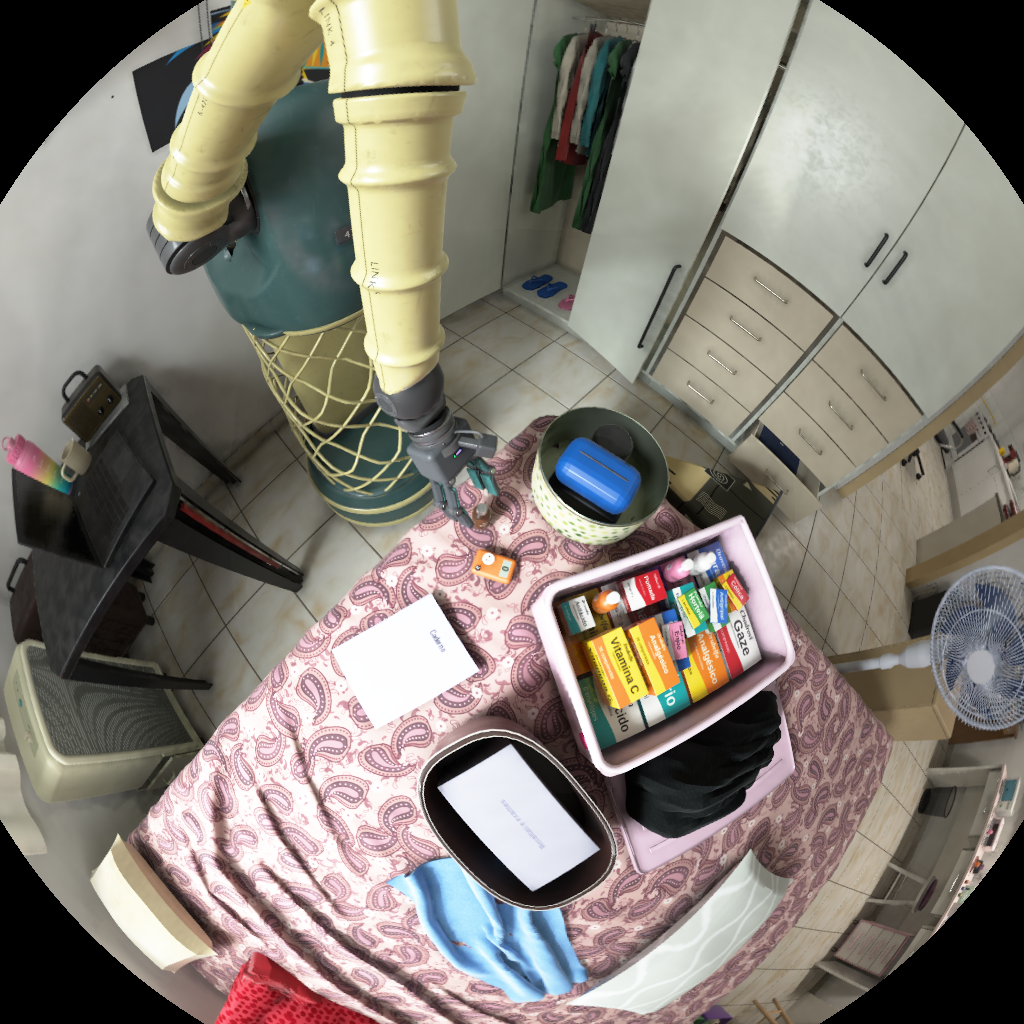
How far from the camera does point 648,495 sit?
679 mm

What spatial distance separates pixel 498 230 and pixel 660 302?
905 millimetres

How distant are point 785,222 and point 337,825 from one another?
6.223 ft

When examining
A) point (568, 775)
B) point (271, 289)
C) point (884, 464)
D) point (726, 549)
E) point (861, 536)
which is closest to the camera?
point (568, 775)

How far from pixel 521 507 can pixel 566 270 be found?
2.00 m

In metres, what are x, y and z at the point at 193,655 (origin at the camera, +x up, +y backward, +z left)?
(-0.567, -0.946, 1.259)

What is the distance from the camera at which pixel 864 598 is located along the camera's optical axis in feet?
4.29

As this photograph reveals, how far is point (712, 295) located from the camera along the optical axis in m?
1.05

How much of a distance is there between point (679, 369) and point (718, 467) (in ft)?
1.62

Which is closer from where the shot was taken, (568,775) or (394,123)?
(394,123)

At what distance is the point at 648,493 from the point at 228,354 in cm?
143.0

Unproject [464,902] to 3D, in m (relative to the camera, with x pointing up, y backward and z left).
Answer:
(-0.682, -0.356, 0.083)

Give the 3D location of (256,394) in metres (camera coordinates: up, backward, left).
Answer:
(0.482, -1.163, 1.047)

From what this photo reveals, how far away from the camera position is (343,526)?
4.039ft

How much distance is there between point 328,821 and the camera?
1.306 ft

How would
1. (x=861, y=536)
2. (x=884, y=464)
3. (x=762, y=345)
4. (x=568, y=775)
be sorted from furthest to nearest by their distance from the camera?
(x=861, y=536) > (x=884, y=464) > (x=762, y=345) > (x=568, y=775)

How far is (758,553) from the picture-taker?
1.761ft

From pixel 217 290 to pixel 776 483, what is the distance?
194.5 centimetres

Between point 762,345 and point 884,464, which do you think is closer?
point 762,345

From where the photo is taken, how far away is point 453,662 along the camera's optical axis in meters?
0.53

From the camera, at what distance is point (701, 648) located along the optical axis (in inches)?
21.02

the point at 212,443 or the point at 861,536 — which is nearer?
the point at 212,443

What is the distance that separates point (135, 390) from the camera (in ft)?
1.95
